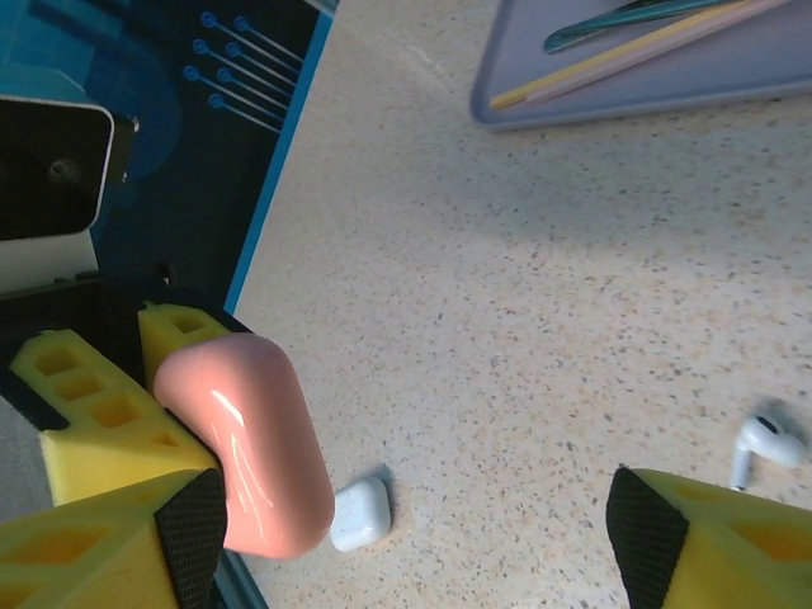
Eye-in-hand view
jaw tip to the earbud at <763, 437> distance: 168 millimetres
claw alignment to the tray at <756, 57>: Right: 165 millimetres; up: 76 millimetres
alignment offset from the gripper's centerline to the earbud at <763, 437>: Right: 136 millimetres; down: 56 millimetres
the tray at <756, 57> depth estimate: 236 millimetres
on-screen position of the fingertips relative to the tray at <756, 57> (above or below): Below
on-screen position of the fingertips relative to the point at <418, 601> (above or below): Above
